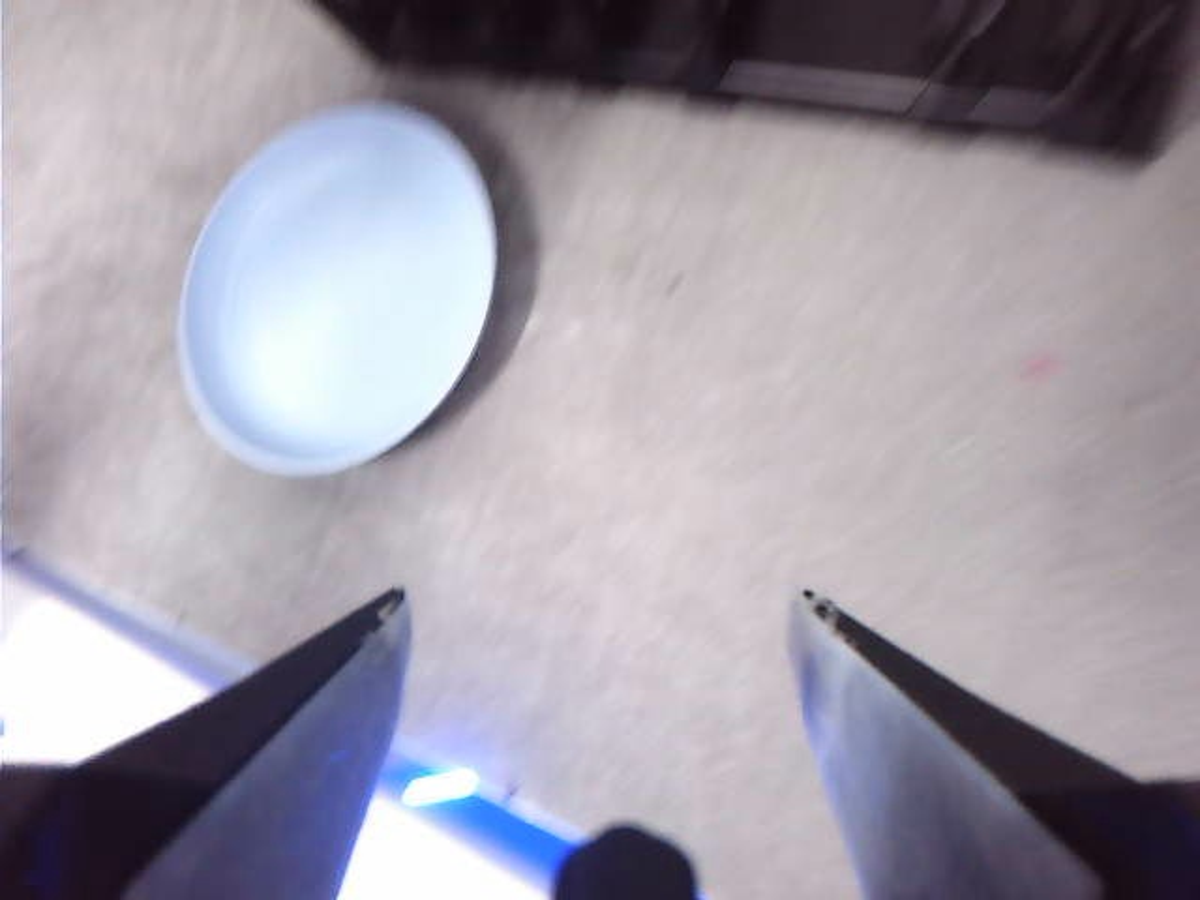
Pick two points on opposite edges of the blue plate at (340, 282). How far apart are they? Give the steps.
Physical size: about 20.3 cm
Opposite edges: (250, 466), (425, 116)
Apparent size = sqrt((425 - 250)^2 + (466 - 116)^2) = 391 px
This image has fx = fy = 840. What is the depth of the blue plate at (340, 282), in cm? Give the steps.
Distance from the camera = focal length * physical size / apparent size = 840 * 20.3 / 391 = 43.6 cm
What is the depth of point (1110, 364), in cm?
32.8
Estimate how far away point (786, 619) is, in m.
0.12
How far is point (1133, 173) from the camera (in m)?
0.34
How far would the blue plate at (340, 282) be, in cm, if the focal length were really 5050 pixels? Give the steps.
Distance from the camera = focal length * physical size / apparent size = 5050 * 20.3 / 391 = 262.2 cm
